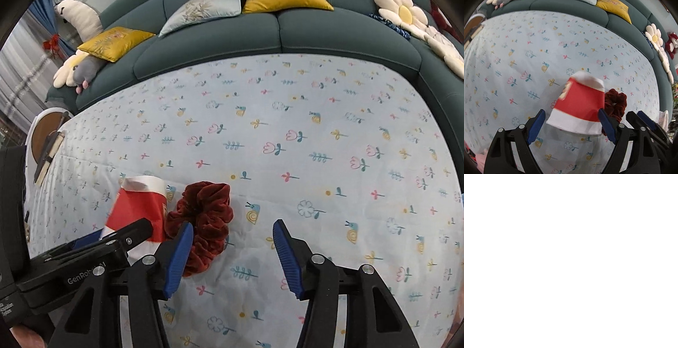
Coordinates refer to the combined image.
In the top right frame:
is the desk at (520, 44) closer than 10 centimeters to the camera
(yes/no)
no
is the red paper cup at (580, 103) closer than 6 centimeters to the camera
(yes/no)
no
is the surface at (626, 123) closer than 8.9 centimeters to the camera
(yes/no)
no
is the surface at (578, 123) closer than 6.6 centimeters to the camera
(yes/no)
no
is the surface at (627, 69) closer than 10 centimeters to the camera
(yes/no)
no
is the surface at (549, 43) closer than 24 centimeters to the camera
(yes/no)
yes
